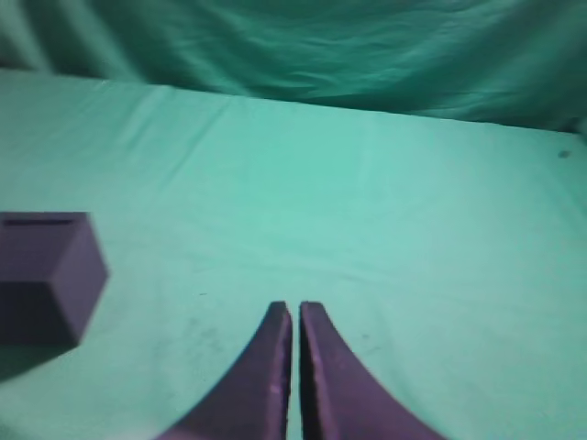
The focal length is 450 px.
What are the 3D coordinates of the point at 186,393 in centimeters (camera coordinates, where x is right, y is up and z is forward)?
(-8.1, -14.1, 33.6)

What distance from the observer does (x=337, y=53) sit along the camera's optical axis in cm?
69.8

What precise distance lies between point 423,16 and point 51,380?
24.06 inches

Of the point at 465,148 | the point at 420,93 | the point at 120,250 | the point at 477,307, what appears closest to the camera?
the point at 477,307

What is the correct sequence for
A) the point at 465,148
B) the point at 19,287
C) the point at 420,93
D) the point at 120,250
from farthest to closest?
1. the point at 420,93
2. the point at 465,148
3. the point at 120,250
4. the point at 19,287

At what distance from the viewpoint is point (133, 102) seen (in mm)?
735

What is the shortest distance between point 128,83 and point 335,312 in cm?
59.6

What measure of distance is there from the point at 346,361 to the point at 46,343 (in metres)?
0.36

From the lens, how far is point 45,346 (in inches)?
14.48

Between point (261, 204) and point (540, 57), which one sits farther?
point (540, 57)

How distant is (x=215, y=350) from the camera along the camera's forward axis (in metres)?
0.36

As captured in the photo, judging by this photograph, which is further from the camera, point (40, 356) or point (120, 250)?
point (120, 250)

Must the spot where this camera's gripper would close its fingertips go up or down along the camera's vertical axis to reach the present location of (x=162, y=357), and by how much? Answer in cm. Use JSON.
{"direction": "down", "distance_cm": 9.8}

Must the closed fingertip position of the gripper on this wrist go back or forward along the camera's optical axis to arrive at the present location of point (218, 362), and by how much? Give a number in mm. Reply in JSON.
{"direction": "forward", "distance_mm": 236}

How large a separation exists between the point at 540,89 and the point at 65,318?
0.66 metres

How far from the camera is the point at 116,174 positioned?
0.57 meters

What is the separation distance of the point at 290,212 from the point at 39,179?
1.043ft

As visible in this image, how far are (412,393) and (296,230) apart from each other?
0.20 metres

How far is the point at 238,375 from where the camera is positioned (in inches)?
3.17

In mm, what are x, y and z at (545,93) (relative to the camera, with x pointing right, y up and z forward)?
(361, 159, 657)

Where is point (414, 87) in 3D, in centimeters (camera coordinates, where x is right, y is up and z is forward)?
(18.4, 18.0, 70.0)

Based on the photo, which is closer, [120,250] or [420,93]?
[120,250]

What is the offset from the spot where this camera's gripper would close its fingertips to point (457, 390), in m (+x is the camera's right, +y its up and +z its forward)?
(0.122, -0.114, 0.218)

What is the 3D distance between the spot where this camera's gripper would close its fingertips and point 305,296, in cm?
29.5

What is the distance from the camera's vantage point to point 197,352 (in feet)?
1.19

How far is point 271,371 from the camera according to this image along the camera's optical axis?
8.2 centimetres

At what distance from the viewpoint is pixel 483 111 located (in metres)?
0.69
